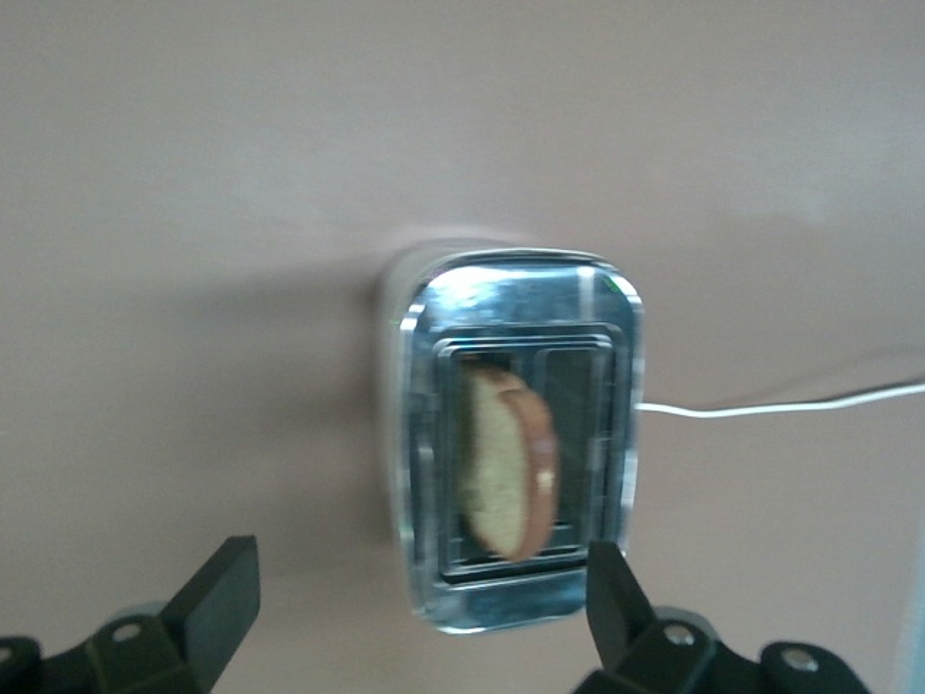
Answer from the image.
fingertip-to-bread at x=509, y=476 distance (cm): 14.9
